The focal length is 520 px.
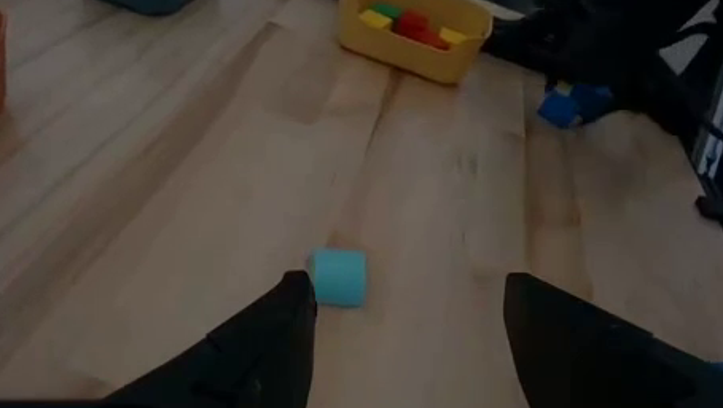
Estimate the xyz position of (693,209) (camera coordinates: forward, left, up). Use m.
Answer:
(0.476, -0.312, -0.005)

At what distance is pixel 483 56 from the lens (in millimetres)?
603

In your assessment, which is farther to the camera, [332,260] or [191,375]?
[332,260]

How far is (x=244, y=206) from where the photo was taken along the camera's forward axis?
1.082 feet

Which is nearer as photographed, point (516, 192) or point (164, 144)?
point (164, 144)

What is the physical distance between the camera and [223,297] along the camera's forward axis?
0.909 feet

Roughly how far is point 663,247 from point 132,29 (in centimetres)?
48.3

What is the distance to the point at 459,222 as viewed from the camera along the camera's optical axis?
37.3 cm

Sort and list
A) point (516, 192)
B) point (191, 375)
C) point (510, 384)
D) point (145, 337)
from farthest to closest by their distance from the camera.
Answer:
point (516, 192), point (510, 384), point (145, 337), point (191, 375)

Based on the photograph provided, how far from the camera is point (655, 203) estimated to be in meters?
0.467

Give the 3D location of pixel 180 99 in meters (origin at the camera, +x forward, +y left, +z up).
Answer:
(0.394, 0.137, 0.079)

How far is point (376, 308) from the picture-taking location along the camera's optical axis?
29.8 cm

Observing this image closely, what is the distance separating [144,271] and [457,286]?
185 millimetres

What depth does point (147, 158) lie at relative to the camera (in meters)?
0.339

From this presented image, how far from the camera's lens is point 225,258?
296 mm

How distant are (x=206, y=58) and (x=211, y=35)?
0.132 feet

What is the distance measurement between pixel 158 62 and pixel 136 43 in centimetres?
3.1

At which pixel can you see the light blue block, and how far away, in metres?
(338, 278), 0.288 metres
